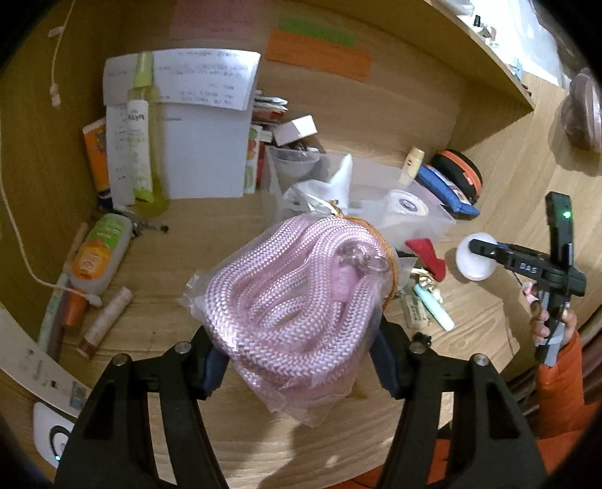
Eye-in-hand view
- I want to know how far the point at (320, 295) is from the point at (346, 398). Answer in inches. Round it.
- Around 5 inches.
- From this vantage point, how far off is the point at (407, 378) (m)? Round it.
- Around 0.06 metres.
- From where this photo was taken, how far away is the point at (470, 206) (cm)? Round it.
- Around 43 centimetres.
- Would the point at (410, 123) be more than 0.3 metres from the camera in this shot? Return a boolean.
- True
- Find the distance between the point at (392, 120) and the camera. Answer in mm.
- Around 452 millimetres.
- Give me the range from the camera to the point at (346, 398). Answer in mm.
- Around 157 millimetres.
